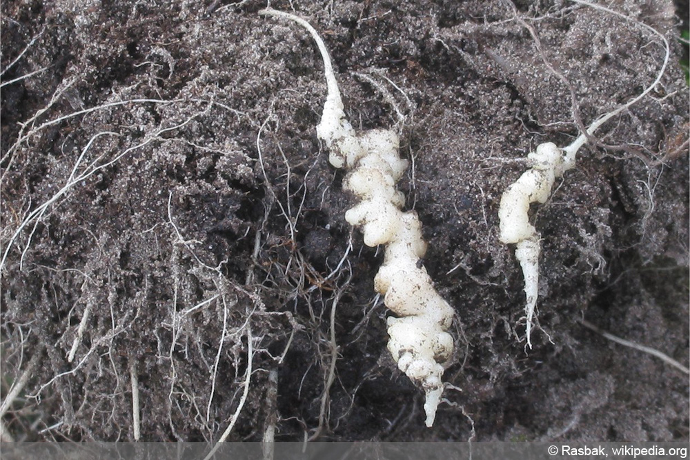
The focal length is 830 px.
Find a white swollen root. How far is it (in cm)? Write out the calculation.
Pixel: (394, 233)
Endpoints: (294, 16), (432, 423)
Size in the image = √((432 − 294)² + (423 − 16)²) = 430 px
True size ≈ 7.5 cm
Distance from the camera = focal length × true size ÷ size in the image = 830 × 7.5 ÷ 430 = 14.5 cm
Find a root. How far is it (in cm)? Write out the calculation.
Pixel: (135, 400)
Endpoints: (132, 358), (137, 440)
Size in the image = √((137 − 132)² + (440 − 358)²) = 82 px
True size ≈ 1.5 cm
Distance from the camera = focal length × true size ÷ size in the image = 830 × 1.5 ÷ 82 = 15.2 cm
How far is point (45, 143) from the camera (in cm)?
15.3
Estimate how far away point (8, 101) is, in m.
0.16
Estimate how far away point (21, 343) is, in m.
0.16
